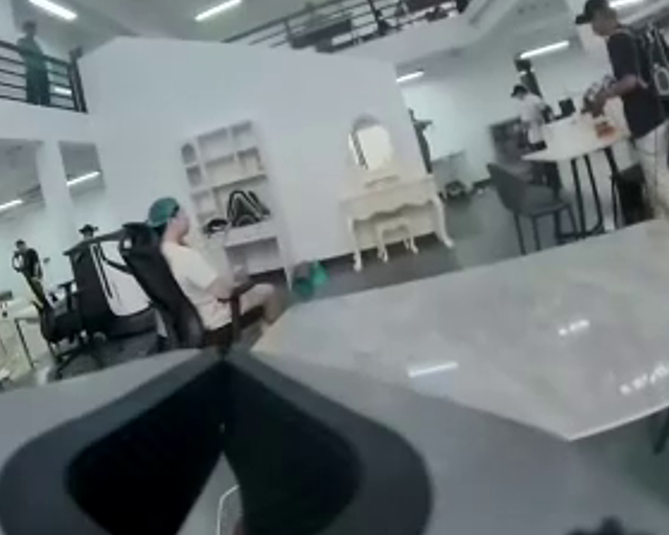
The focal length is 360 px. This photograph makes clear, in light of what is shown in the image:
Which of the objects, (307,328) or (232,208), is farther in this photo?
(232,208)

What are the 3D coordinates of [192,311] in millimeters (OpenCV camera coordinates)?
(-724, 255, 1807)

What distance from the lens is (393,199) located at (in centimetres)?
365.2

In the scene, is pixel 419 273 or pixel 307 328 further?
pixel 419 273

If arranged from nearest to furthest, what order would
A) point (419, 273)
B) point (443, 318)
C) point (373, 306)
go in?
point (443, 318) < point (373, 306) < point (419, 273)

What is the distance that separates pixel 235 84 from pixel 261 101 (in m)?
0.367

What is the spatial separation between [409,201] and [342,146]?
0.904 metres

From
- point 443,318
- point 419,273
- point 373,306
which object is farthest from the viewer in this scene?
point 419,273

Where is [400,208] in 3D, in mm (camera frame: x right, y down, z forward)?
(690, -587, 3788)

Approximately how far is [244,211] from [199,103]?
4.424 ft

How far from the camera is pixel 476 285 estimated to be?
1026mm

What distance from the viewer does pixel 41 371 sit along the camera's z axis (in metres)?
2.725

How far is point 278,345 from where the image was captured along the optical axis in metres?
0.955

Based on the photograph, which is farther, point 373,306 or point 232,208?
point 232,208

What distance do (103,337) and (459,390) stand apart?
3.627 metres

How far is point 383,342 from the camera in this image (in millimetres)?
862

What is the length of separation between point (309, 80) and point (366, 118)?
759 millimetres

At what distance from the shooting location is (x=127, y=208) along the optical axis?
3.746 m

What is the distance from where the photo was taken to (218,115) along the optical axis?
353.3cm

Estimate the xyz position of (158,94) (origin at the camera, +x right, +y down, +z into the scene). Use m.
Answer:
(-1.978, -1.960, 3.429)

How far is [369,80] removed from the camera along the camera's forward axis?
363.9 cm

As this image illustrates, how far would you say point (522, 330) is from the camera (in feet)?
2.474

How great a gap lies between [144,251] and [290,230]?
230.0cm
